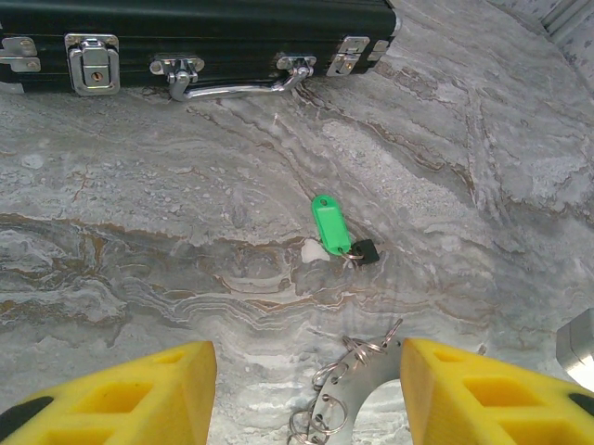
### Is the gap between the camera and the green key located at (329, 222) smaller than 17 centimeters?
No.

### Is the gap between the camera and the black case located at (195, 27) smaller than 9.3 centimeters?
No.

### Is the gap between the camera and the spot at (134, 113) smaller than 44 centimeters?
Yes.

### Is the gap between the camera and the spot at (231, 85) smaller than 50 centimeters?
Yes.

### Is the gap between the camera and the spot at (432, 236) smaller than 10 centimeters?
No.

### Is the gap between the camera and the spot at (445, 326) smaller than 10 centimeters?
No.

